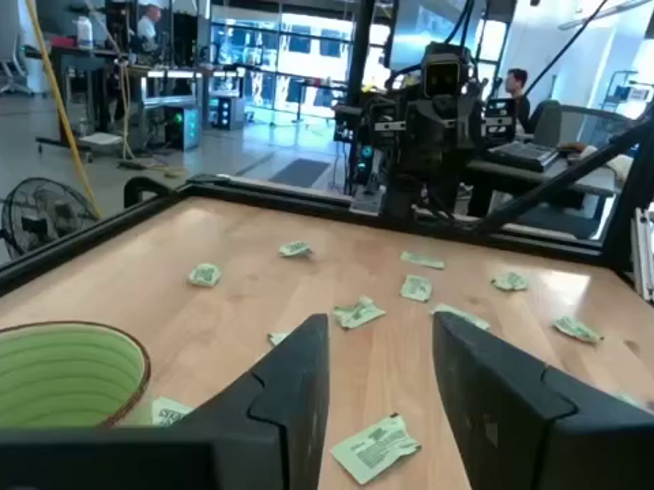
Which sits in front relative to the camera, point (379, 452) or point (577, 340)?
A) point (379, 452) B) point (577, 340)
A) point (379, 452)
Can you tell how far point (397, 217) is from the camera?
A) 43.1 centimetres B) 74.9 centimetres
B) 74.9 centimetres
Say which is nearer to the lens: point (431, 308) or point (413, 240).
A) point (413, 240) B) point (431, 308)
B) point (431, 308)
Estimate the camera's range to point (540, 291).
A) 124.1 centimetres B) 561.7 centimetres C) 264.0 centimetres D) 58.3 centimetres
D) 58.3 centimetres
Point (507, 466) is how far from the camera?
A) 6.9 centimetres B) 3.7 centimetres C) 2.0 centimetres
A) 6.9 centimetres
